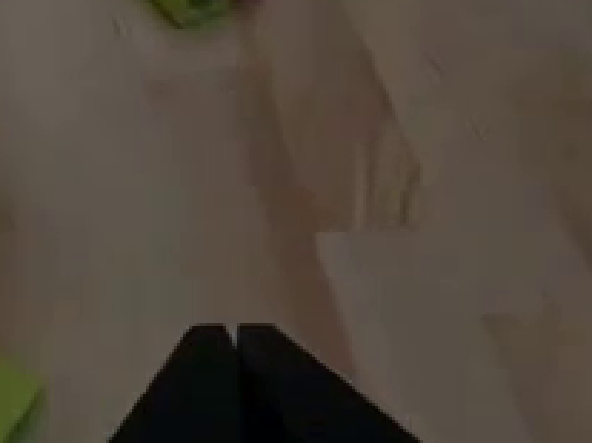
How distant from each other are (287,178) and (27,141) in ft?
0.285

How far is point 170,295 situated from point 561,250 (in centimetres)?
13.5

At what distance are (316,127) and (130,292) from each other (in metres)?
0.101

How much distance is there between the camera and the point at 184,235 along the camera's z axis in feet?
0.932

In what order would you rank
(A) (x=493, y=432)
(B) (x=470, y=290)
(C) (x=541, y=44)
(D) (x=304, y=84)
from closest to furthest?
(A) (x=493, y=432), (B) (x=470, y=290), (D) (x=304, y=84), (C) (x=541, y=44)

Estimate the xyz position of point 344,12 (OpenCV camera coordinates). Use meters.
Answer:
(0.018, -0.085, 0.381)

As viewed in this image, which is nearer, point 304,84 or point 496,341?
point 496,341

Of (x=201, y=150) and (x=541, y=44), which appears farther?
(x=541, y=44)

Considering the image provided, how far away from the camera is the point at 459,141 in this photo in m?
0.346

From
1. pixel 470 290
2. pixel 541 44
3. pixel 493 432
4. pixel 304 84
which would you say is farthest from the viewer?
pixel 541 44

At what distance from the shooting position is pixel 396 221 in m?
0.312

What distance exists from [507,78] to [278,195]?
0.404ft

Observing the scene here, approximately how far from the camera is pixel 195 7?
0.346 metres

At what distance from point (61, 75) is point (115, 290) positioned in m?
0.092

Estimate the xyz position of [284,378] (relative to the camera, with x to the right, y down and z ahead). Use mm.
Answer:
(-1, 15, 88)

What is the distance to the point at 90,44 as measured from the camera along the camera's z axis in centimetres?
33.0

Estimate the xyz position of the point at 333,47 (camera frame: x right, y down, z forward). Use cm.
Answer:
(1.3, -6.7, 36.3)

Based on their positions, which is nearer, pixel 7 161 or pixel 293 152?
pixel 7 161

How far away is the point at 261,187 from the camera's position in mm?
306

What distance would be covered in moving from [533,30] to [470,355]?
0.177 metres

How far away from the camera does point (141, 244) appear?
0.278 m

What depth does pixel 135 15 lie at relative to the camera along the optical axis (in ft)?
1.139

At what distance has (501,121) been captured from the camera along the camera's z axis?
35.9 cm
